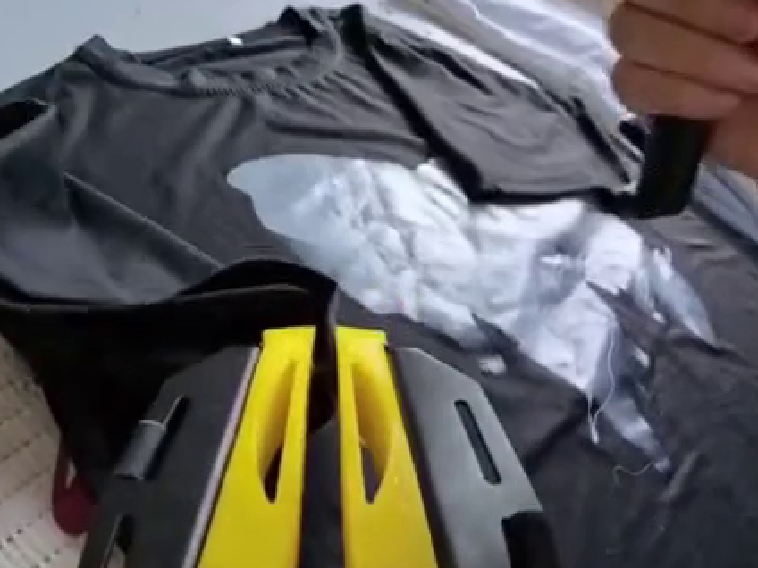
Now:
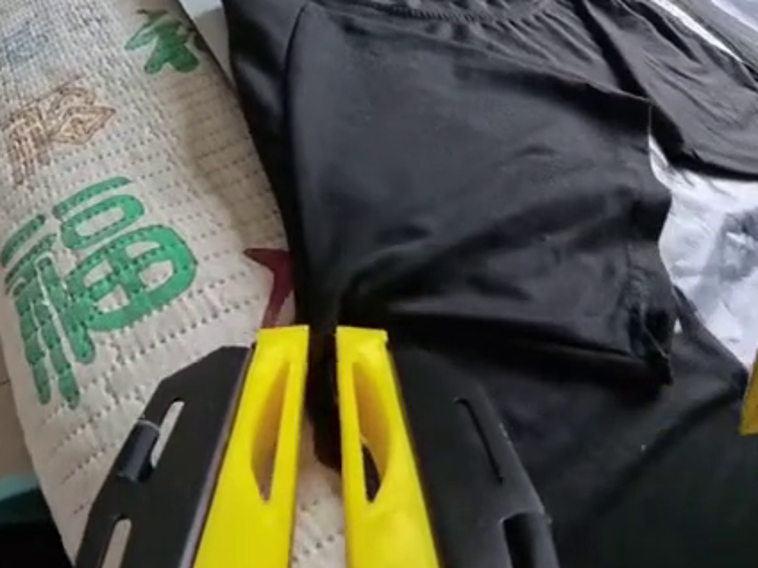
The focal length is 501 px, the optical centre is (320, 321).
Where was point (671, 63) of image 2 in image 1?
[466, 102]
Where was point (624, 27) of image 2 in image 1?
[417, 75]
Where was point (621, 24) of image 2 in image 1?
[413, 72]
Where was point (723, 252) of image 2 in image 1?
[538, 278]
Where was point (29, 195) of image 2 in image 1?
out of view
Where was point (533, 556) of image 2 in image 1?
on the gripper
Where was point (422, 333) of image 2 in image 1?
hidden
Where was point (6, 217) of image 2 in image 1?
out of view
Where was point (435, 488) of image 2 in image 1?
on the gripper
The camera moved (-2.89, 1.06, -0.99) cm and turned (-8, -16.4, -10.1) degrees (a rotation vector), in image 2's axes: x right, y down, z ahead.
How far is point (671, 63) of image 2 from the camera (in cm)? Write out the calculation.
Match in image 1: (466, 102)
Lens distortion: too large to triangulate
Depth by eye ≈ 33.7 cm
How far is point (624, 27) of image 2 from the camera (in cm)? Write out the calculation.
Match in image 1: (417, 75)
Lens distortion: too large to triangulate
Depth by eye ≈ 35.6 cm
